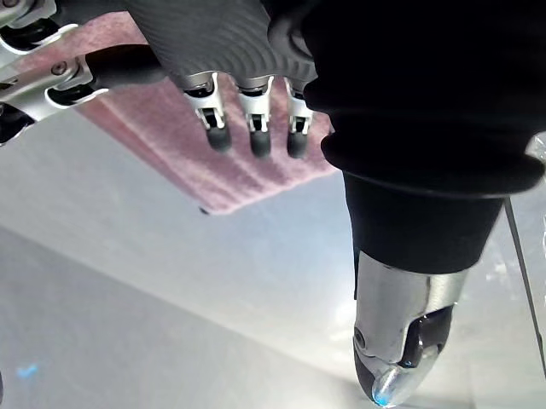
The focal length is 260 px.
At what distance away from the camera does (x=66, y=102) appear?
16.3 cm

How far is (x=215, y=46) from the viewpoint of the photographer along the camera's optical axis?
0.09 meters

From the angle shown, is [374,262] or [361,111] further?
[374,262]

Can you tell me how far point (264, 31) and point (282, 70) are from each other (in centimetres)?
2.0

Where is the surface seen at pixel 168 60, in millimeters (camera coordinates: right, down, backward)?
(-41, -56, -95)

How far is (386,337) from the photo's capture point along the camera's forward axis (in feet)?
0.33

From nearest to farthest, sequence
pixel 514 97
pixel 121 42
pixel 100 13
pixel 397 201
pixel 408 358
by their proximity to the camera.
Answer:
pixel 514 97, pixel 397 201, pixel 408 358, pixel 100 13, pixel 121 42

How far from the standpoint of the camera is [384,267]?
8.6 cm

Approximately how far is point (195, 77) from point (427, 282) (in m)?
0.11

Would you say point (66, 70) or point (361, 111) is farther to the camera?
point (66, 70)

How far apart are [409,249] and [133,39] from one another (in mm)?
249

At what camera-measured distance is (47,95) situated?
0.16 meters

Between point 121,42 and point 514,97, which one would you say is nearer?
point 514,97

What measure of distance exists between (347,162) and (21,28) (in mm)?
166

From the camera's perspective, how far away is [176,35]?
82 mm

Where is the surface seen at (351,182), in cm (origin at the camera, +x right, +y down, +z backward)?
(2.3, -1.0, -8.2)

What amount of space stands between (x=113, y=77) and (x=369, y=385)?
0.21 m

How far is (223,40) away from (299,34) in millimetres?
26

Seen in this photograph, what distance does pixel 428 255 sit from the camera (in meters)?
0.08

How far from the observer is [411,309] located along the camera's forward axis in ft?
0.29

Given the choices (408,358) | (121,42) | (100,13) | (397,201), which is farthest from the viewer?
(121,42)

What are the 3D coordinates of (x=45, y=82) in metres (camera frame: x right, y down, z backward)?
(-0.138, -0.077, -0.151)

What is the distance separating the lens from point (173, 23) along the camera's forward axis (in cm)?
7.8
